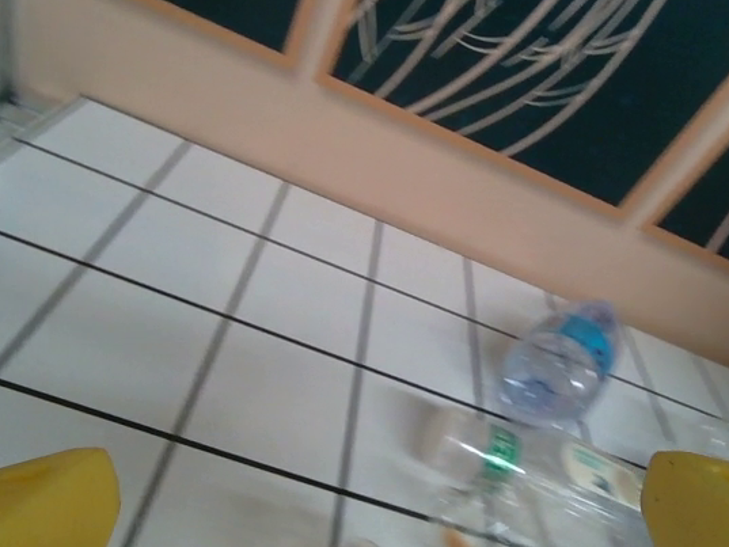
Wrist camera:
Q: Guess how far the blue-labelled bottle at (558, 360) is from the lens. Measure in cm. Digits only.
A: 37.2
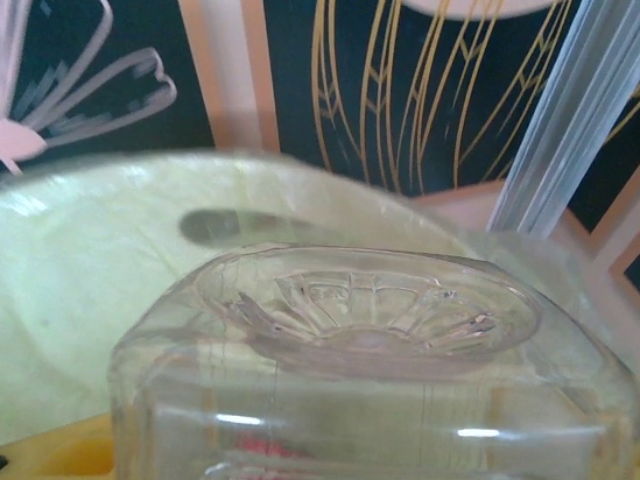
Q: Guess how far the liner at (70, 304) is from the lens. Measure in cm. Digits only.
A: 20.3
